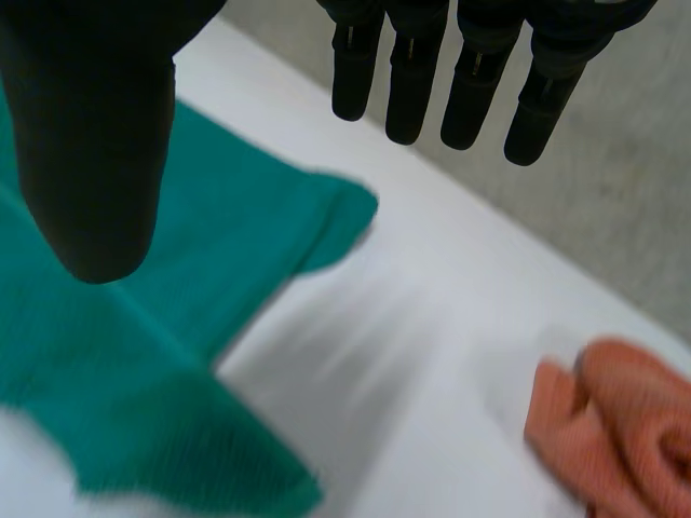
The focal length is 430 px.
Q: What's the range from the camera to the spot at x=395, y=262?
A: 38.1 cm
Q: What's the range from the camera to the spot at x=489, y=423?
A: 29.5 cm
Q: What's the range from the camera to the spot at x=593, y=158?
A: 56.1 cm
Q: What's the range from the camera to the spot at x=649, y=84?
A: 50.5 cm
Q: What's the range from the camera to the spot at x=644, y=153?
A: 53.2 cm
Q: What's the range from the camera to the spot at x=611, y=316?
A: 53.7 cm
